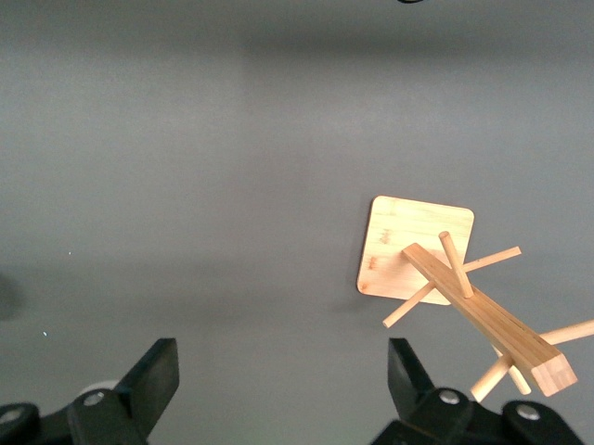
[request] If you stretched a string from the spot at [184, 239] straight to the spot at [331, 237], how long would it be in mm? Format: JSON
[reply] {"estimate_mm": 237}
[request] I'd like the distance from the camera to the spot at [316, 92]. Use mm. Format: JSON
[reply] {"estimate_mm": 536}
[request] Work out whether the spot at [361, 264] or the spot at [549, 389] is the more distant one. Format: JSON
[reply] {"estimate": "spot at [361, 264]"}
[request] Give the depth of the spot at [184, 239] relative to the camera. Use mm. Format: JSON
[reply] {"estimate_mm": 577}
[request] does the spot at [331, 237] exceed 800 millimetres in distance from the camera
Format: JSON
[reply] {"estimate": false}
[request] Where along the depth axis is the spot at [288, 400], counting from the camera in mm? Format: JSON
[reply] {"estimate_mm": 626}
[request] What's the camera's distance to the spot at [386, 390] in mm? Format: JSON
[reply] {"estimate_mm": 622}
